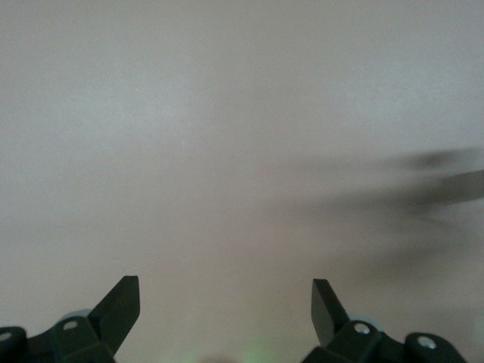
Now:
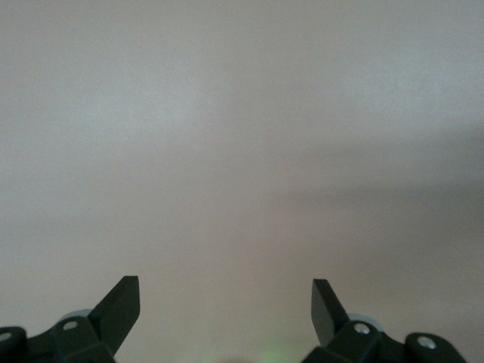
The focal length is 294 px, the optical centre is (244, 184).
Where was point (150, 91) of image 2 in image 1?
[141, 87]
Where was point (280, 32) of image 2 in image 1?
[269, 35]
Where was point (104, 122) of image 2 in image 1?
[93, 115]
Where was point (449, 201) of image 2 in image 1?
[425, 203]
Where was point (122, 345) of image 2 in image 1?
on the gripper
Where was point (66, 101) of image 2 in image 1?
[55, 94]
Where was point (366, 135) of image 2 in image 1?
[348, 138]
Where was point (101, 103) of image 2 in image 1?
[91, 96]
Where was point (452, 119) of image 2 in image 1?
[429, 125]
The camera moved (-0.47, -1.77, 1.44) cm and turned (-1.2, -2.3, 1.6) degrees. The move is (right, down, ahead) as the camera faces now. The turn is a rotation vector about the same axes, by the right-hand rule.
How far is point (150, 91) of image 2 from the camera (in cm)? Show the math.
Same point in image 1: (141, 87)
Lens distortion: small
With the camera's turn undone = (141, 87) rotated by (1.2, 2.3, -1.6) degrees = (151, 84)
Disparity in y = 84 - 91 = -7 px, too small to triangulate
Estimated depth: about 57.1 cm
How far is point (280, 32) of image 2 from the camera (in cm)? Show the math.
Same point in image 1: (269, 35)
Lens distortion: small
With the camera's turn undone = (269, 35) rotated by (1.2, 2.3, -1.6) degrees = (277, 26)
Disparity in y = 26 - 32 = -6 px, too small to triangulate
Estimated depth: about 54.9 cm
